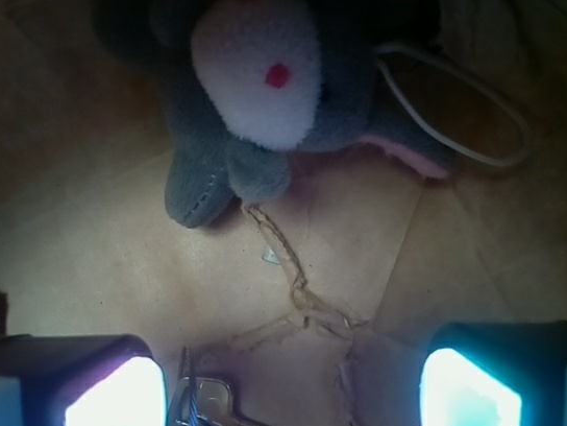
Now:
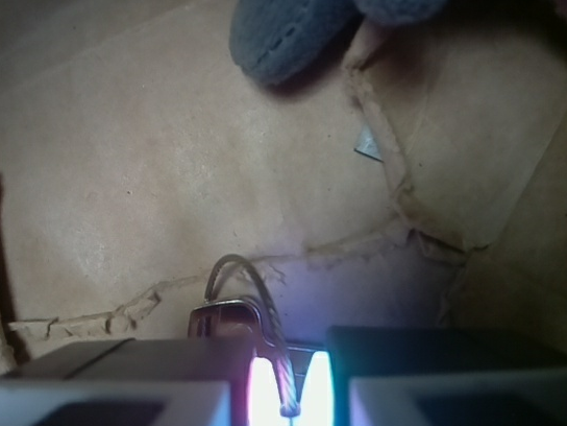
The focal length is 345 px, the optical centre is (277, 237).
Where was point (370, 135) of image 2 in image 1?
[271, 248]
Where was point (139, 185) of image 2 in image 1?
[108, 296]
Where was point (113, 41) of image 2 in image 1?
[87, 195]
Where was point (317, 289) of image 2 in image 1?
[245, 366]
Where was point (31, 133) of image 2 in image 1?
[29, 262]
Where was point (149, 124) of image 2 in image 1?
[115, 252]
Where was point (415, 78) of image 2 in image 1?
[299, 205]
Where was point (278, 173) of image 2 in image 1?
[209, 280]
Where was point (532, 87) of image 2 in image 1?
[385, 200]
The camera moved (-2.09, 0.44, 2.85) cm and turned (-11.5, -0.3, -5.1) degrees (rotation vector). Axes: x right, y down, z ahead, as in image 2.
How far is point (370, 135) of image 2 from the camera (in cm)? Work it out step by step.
In image 1: (271, 248)
Lens distortion: small
Without the rotation = (271, 248) rotated by (11.5, 0.3, 5.1) degrees = (275, 178)
Parallax in x = 275 - 370 = -95 px
Pixels from centre = 275 - 277 = -2 px
Depth = (focal length · move right - pixels from centre · move ahead) / parallax = (345 · (-2.09) - (-2) · 2.85) / (-95) = (-721.05 - (-5.7)) / (-95) = -715.35 / (-95) = 7.5 cm
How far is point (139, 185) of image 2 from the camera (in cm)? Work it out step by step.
In image 1: (108, 296)
Lens distortion: small
Without the rotation = (108, 296) rotated by (11.5, 0.3, 5.1) degrees = (110, 211)
Parallax in x = 110 - 139 = -29 px
Pixels from centre = 110 - 277 = -167 px
Depth = (focal length · move right - pixels from centre · move ahead) / parallax = (345 · (-2.09) - (-167) · 2.85) / (-29) = (-721.05 - (-475.95)) / (-29) = -245.1 / (-29) = 8.5 cm
